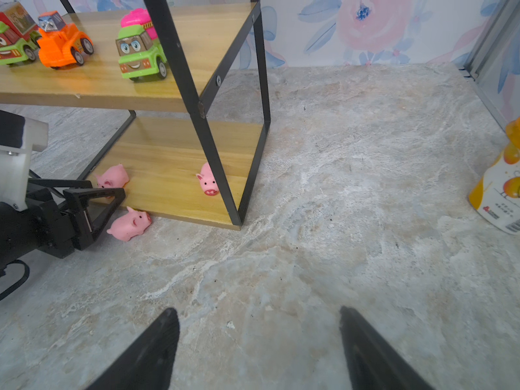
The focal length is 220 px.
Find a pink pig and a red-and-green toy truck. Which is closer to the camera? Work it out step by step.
Pink pig: at (132, 224), depth ≈ 28.3 cm
Red-and-green toy truck: at (10, 29), depth ≈ 20.9 cm
Depths: 20.9 < 28.3
Closer: red-and-green toy truck
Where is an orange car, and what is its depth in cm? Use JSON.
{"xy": [62, 42], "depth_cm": 19.5}
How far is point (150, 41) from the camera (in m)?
0.162
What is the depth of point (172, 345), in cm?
8.5
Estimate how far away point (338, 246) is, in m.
0.264
